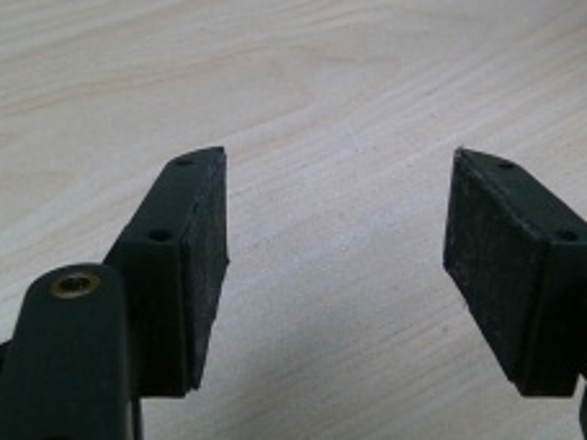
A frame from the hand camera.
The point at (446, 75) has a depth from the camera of 17 centimeters.
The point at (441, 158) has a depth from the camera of 16 centimeters.
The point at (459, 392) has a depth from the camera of 13 centimeters.
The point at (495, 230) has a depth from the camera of 9 centimeters.
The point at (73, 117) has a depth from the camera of 17 centimeters.
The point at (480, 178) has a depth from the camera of 10 centimeters.
